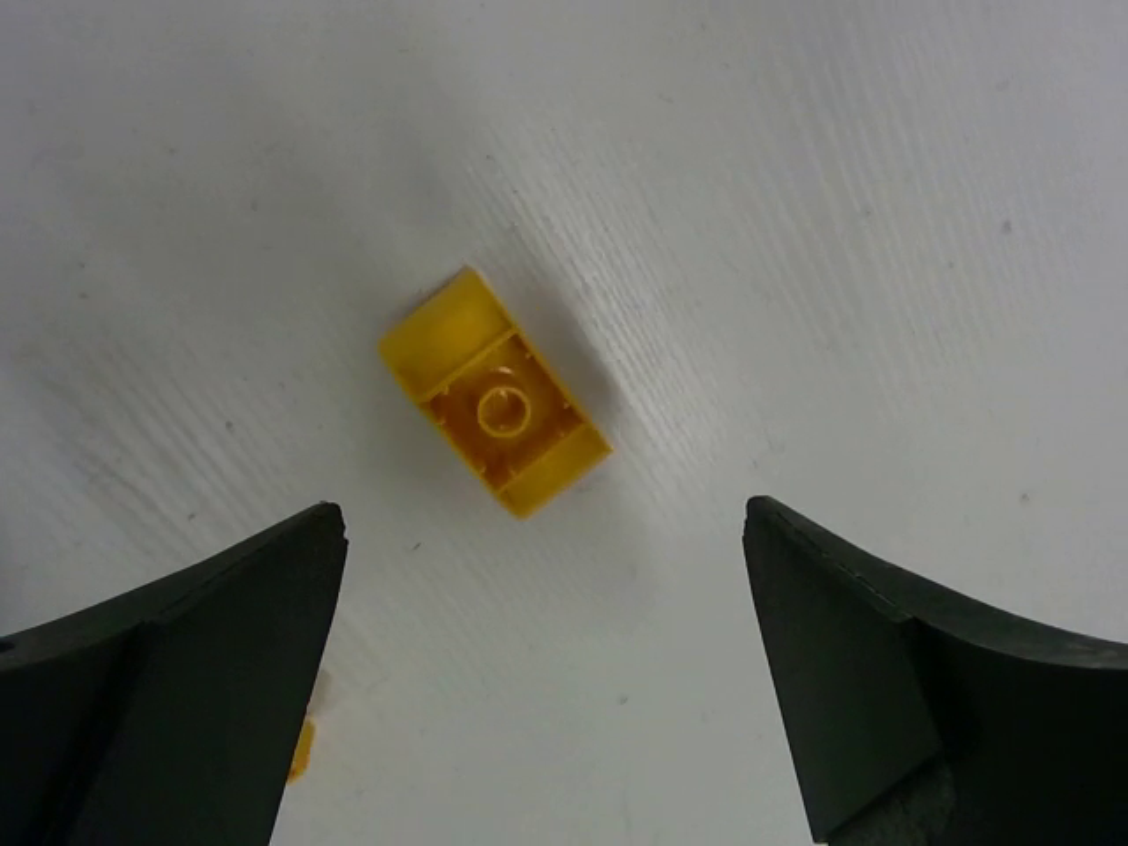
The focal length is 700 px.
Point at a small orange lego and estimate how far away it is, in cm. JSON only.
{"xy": [460, 356], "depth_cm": 17.0}
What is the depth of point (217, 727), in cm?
9.5
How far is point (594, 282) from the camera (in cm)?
19.1
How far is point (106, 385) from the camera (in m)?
0.176
